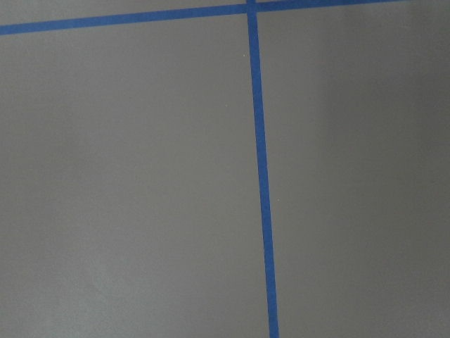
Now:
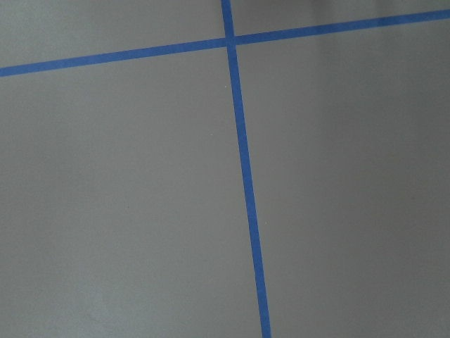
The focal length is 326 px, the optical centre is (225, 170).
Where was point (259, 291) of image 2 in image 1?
[267, 268]
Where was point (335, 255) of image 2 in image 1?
[347, 236]
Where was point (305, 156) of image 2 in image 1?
[322, 133]
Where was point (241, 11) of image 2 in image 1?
out of view
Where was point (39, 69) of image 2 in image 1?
[48, 28]
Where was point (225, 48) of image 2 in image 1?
[245, 14]
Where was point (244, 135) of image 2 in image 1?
[260, 108]
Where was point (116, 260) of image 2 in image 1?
[122, 230]
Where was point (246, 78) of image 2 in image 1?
[265, 48]
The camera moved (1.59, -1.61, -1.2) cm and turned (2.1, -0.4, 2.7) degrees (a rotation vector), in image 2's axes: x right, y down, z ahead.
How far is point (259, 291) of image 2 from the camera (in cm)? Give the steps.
In image 1: (267, 268)
Lens distortion: small
Corrected for the turn = (267, 268) rotated by (-2.1, 0.4, -2.7) degrees = (275, 279)
Disparity in x = 275 - 259 = 16 px
Pixels from centre = 275 - 225 = 50 px
Depth = (focal length * move right - pixels from centre * move ahead) / disparity = (326 * 1.59 - 50 * (-1.2)) / 16 = (518.34 - (-60)) / 16 = 578.34 / 16 = 36.1 cm
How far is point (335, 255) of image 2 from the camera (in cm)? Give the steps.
In image 1: (347, 236)
Lens distortion: small
Corrected for the turn = (347, 236) rotated by (-2.1, 0.4, -2.7) degrees = (354, 243)
Disparity in x = 354 - 335 = 19 px
Pixels from centre = 354 - 225 = 129 px
Depth = (focal length * move right - pixels from centre * move ahead) / disparity = (326 * 1.59 - 129 * (-1.2)) / 19 = (518.34 - (-154.8)) / 19 = 673.14 / 19 = 35.4 cm
